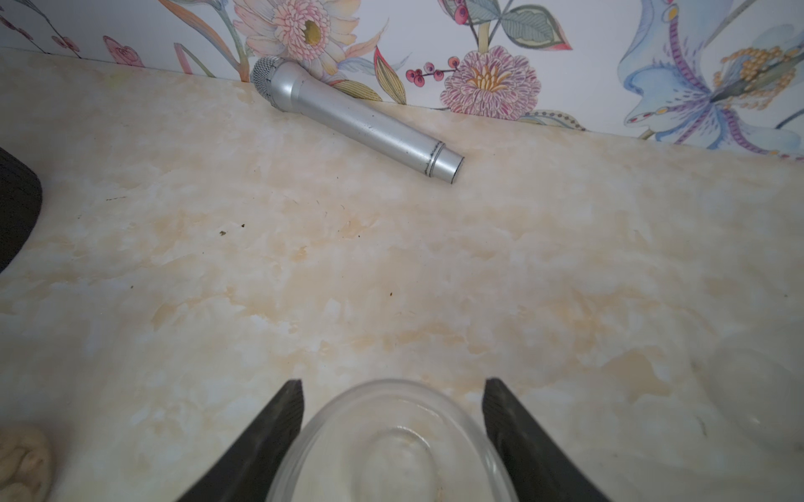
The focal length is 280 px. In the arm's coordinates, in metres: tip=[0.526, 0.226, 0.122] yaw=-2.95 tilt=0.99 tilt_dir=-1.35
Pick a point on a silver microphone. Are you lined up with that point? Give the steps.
Silver microphone: pixel (294, 91)
Spot straight below the gripper: (400, 407)
Offset right in the image ≈ -0.102 m
Offset up in the image ≈ 0.253 m
Image right, in the arm's axes = (cos(yaw), sin(yaw)) = (cos(-2.95), sin(-2.95)) = (-0.982, -0.190)
Image up, in the arm's axes = (-sin(yaw), cos(yaw)) = (0.190, -0.982)
Move = offset right × image right + offset up × image up = -0.102 × (-0.982, -0.190) + 0.253 × (0.190, -0.982) = (0.148, -0.229) m
New position = tip + move = (0.526, 0.226) + (0.148, -0.229) = (0.674, -0.003) m
Length of the move = √(0.148² + (-0.229)²) = 0.273 m
Lined up (within 0.02 m)? 0.273 ≥ 0.02, so no
